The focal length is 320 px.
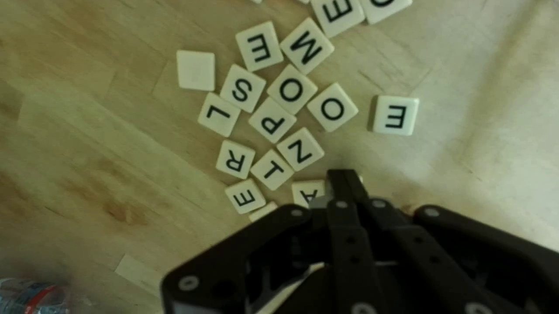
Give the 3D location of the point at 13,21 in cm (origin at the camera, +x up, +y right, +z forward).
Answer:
(7.2, -14.0, 16.8)

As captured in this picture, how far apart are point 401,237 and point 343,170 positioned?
0.068 m

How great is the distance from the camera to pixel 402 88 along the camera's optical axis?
0.497 feet

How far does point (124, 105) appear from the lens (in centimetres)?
17.8

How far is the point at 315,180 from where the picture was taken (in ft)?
0.582

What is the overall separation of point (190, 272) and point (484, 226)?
0.100 metres

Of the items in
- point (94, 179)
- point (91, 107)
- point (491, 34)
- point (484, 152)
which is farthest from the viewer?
point (94, 179)

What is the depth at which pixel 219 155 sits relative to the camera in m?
0.178

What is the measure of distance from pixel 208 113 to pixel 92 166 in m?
0.090

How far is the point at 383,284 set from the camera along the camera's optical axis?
8.7cm

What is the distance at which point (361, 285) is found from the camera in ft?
0.248

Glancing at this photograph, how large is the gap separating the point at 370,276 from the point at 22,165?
23.0cm

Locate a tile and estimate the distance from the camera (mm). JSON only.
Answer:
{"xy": [307, 188], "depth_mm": 177}

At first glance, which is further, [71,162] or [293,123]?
[71,162]

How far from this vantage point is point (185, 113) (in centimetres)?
17.5

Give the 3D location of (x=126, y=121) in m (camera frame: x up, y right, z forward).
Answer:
(0.021, -0.088, 0.182)

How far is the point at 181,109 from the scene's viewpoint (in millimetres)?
174

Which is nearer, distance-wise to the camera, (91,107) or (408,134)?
(408,134)
